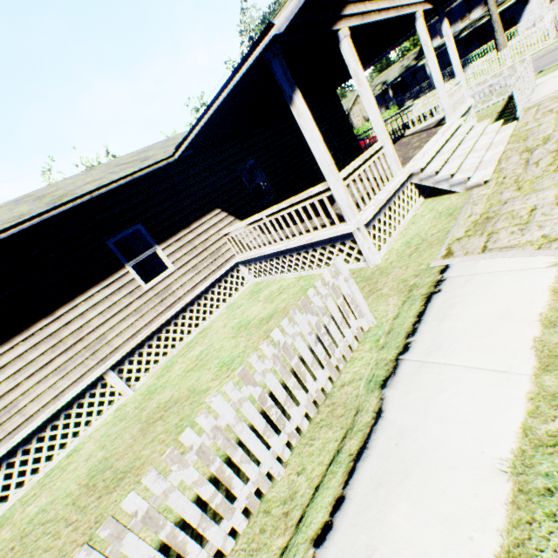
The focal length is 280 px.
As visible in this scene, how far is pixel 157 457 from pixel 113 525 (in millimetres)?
2765

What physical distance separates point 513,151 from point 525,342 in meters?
7.04

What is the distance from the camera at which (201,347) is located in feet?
24.6

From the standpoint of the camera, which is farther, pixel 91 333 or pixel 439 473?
pixel 91 333

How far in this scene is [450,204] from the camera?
6.72 metres

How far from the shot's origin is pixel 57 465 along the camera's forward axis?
20.5 feet

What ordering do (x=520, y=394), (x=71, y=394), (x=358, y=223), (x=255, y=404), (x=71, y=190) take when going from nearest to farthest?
1. (x=520, y=394)
2. (x=255, y=404)
3. (x=358, y=223)
4. (x=71, y=394)
5. (x=71, y=190)

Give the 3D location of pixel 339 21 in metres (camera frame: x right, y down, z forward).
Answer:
(1.30, -5.51, 5.96)

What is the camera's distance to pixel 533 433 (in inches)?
86.3

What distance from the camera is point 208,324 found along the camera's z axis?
28.7ft

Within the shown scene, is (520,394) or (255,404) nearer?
(520,394)

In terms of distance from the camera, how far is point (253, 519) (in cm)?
291

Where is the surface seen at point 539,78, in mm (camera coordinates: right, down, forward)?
(11682, -9021, 12523)

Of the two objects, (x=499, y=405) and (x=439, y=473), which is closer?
(x=439, y=473)

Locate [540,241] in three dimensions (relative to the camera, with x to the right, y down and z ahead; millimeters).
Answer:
(3720, -526, 3961)

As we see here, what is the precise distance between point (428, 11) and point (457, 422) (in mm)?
13133

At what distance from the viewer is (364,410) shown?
10.4 feet

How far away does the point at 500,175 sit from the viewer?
6.54 metres

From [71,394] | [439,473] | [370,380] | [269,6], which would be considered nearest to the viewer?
[439,473]

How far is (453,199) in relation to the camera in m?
6.86

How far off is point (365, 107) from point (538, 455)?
7049 millimetres

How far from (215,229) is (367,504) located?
27.1 feet

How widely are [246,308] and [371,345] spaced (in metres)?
4.70
